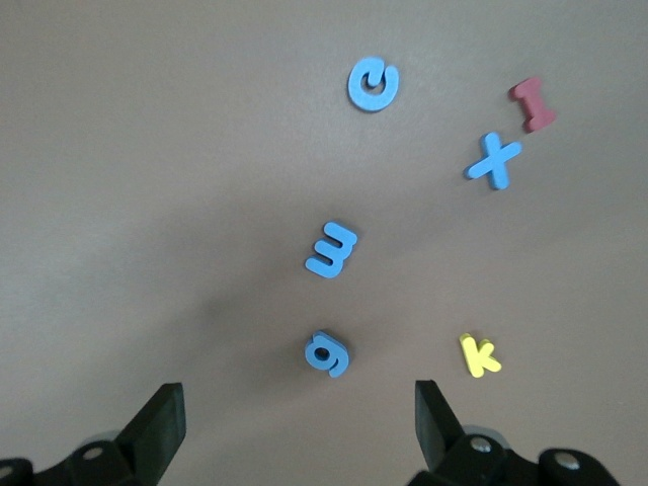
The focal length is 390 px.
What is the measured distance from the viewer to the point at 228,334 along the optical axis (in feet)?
0.927

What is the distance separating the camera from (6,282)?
0.270 meters

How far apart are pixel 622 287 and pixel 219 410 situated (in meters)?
0.312

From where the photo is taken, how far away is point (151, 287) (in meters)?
0.274

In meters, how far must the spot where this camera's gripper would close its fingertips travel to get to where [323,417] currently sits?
0.153

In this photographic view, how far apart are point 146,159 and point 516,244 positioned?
260 mm

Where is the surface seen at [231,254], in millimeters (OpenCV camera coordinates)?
(-66, 7, 271)

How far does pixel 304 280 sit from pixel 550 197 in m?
0.180

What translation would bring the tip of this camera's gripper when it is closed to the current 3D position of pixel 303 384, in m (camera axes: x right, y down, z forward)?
(-0.006, 0.044, 0.128)

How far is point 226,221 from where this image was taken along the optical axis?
267mm

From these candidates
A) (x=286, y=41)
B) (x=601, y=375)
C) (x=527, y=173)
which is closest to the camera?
(x=286, y=41)

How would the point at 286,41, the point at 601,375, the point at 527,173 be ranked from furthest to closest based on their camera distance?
the point at 601,375, the point at 527,173, the point at 286,41

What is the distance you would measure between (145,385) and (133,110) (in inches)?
7.67

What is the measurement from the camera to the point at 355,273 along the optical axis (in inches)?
10.88

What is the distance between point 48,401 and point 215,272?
163 millimetres

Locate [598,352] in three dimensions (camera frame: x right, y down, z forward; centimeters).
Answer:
(20.7, 8.2, 29.4)

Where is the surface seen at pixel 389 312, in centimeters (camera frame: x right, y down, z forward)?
(4.6, 4.9, 28.3)

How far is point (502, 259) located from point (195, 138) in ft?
0.742

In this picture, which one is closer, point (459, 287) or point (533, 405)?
point (459, 287)

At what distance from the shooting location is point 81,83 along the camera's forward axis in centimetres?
24.6

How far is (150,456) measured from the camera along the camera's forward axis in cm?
12.0

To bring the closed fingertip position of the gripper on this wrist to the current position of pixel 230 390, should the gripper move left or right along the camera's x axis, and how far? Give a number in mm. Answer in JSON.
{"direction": "left", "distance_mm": 61}

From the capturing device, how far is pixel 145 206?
0.863 ft

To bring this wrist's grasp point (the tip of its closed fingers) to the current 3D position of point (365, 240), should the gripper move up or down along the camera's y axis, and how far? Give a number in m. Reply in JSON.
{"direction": "up", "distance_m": 0.063}

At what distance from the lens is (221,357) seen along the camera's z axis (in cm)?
28.6

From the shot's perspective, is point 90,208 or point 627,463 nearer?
point 90,208

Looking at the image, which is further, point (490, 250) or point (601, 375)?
point (601, 375)
